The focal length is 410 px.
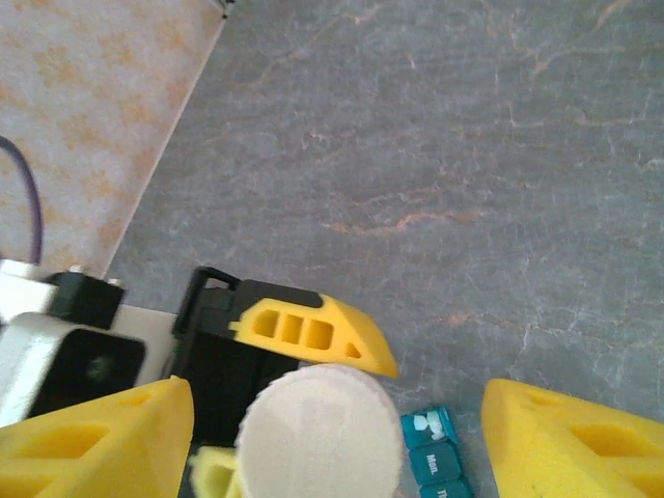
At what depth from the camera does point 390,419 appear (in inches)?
3.98

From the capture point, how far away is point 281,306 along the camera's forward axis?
16.3 cm

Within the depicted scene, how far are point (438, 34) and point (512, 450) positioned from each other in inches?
18.93

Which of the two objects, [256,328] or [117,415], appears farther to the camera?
[256,328]

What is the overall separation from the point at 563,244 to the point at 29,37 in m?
0.705

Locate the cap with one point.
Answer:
(319, 430)

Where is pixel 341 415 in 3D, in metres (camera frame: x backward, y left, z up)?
(-0.103, -0.001, -0.043)

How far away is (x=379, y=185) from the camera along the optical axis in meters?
0.453

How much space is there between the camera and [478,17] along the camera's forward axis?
440 millimetres

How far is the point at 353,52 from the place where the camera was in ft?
1.691

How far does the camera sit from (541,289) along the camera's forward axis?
35.1cm

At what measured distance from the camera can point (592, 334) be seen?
1.068ft

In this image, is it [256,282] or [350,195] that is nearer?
[256,282]

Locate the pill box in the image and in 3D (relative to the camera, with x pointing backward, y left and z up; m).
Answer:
(435, 457), at (-0.340, -0.084, -0.178)

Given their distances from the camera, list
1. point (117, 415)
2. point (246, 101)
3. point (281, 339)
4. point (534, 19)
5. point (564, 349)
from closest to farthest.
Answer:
point (117, 415) < point (281, 339) < point (564, 349) < point (534, 19) < point (246, 101)

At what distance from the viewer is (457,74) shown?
43.7 centimetres

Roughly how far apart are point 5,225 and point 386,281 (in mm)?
585

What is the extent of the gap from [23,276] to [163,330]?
5.7cm

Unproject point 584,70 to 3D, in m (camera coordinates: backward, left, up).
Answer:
(-0.374, -0.232, 0.164)
